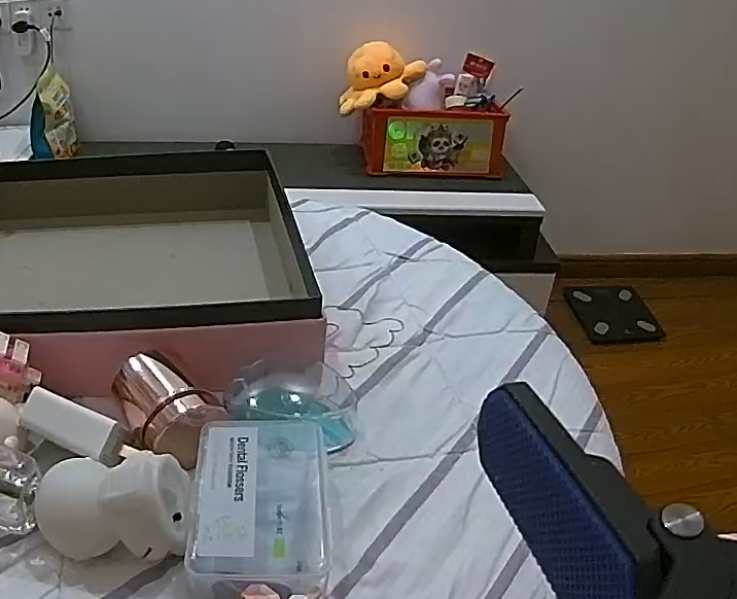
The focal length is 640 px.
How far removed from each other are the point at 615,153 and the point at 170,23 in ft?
4.170

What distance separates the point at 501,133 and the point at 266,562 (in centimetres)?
131.7

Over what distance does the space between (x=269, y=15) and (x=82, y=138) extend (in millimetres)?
586

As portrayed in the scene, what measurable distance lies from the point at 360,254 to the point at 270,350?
16.8cm

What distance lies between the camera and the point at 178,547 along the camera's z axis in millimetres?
252

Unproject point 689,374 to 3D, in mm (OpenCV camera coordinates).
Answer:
(868, 220, 1544)

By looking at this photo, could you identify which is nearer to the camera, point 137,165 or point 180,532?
point 180,532

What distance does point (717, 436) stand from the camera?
1353 millimetres

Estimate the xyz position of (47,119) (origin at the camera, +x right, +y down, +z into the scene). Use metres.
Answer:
(-0.721, -0.404, 1.272)

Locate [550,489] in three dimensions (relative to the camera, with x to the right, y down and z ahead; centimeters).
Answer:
(2.9, 3.0, 9.4)

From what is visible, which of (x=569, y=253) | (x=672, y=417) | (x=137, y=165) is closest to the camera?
(x=137, y=165)

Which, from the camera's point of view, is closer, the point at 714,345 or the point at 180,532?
the point at 180,532

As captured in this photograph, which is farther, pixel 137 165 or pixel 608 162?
pixel 608 162

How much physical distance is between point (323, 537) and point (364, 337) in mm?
180

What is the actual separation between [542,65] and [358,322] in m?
1.371

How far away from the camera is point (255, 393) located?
0.329 m

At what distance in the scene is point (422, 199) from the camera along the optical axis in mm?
1352

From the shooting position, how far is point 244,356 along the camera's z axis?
1.150ft

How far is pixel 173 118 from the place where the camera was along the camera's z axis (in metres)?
1.503

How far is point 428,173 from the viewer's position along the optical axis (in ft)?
4.743

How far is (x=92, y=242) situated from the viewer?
0.473 m

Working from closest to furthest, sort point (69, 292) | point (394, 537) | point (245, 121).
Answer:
1. point (394, 537)
2. point (69, 292)
3. point (245, 121)

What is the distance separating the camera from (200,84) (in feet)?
4.812
